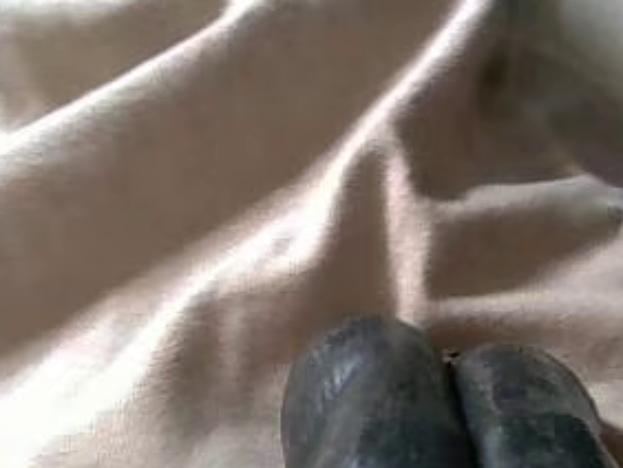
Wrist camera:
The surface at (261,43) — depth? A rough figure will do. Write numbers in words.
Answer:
One hundred thirty-five millimetres
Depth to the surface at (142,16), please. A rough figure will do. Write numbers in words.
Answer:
One hundred forty-five millimetres
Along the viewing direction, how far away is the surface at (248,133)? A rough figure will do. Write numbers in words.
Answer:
One hundred thirty-two millimetres
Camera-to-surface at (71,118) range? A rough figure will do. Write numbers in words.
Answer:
One hundred thirty-two millimetres
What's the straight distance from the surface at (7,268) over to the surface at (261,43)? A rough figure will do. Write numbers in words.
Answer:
Forty-eight millimetres
